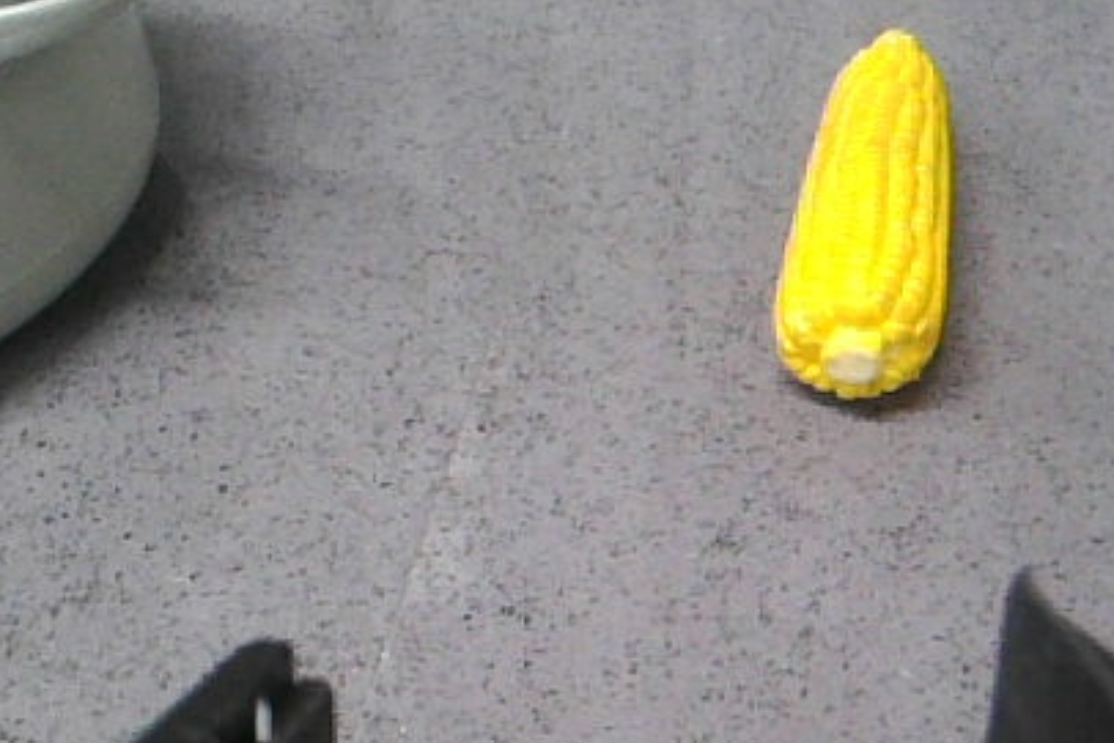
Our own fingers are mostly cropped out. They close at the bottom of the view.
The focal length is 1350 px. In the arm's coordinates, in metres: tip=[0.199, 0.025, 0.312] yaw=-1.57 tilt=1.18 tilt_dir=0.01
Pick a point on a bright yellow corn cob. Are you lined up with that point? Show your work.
Bright yellow corn cob: pixel (865, 259)
Spot straight below the gripper: below the picture
Error right in the picture ≈ 0.062 m
Error up in the picture ≈ 0.247 m
Picture right, in the arm's axes = (cos(yaw), sin(yaw)) = (cos(-1.57), sin(-1.57)) = (0.001, -1.000)
Picture up, in the arm's axes = (-sin(yaw), cos(yaw)) = (1.000, 0.001)
Move = error right × picture right + error up × picture up = 0.062 × (0.001, -1.000) + 0.247 × (1.000, 0.001) = (0.247, -0.062) m
New position = tip + move = (0.199, 0.025) + (0.247, -0.062) = (0.446, -0.037) m
Length of the move = √(0.247² + (-0.062)²) = 0.255 m
Lined up (within 0.02 m)? 0.255 ≥ 0.02, so no
